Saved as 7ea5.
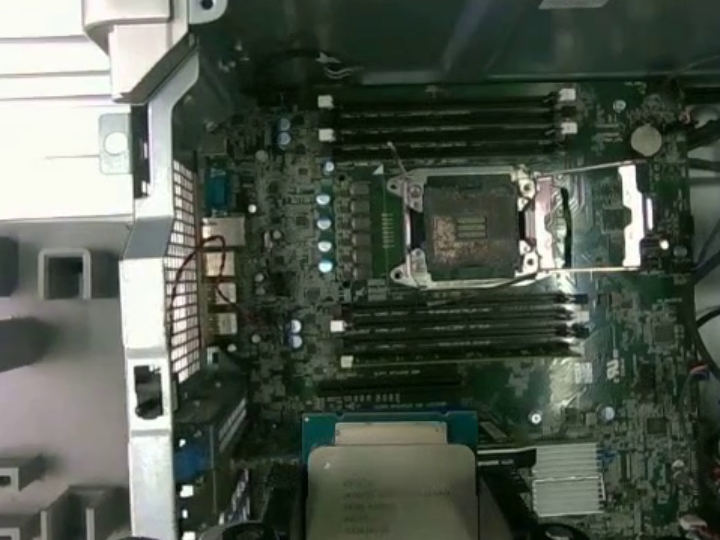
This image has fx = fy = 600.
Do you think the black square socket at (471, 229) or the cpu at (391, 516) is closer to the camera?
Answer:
The cpu
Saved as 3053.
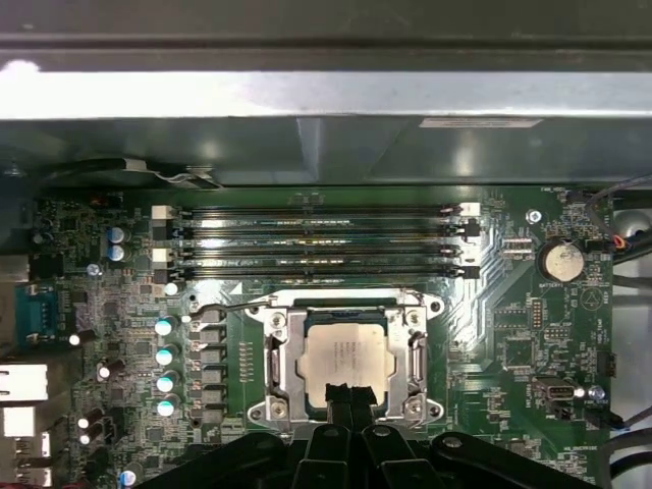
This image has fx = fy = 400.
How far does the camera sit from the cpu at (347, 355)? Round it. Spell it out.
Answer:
Twenty-one centimetres
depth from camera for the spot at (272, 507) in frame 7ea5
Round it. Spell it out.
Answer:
Thirteen centimetres
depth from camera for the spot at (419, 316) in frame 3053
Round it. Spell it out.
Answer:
Twenty-one centimetres
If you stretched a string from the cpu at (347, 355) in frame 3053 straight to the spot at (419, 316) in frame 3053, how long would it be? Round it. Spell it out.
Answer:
Four centimetres
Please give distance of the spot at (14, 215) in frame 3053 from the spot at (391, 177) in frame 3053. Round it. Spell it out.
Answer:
Seventeen centimetres
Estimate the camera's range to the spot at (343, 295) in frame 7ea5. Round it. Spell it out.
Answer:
Thirty-seven centimetres
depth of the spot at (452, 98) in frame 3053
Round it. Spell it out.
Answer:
Six centimetres
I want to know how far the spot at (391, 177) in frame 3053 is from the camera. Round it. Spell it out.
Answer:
Twenty centimetres
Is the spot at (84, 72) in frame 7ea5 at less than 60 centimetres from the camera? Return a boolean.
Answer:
True
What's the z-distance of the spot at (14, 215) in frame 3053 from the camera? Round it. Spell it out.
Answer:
Sixteen centimetres
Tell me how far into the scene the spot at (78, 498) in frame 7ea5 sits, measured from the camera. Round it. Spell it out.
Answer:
Thirty-seven centimetres
